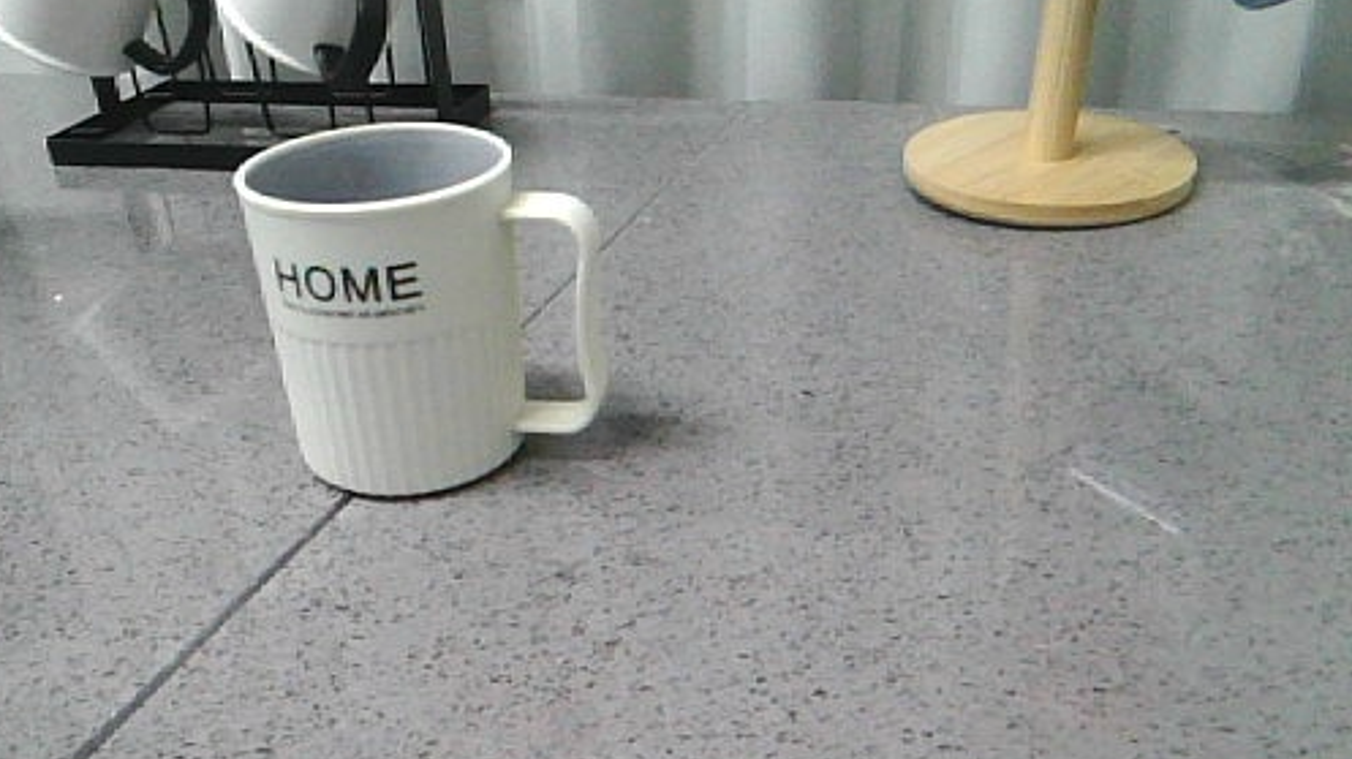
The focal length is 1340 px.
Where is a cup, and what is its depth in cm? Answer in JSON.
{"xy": [382, 224], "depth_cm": 36.8}
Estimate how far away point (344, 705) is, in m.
0.342
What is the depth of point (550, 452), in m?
0.444
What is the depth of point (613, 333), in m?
0.521
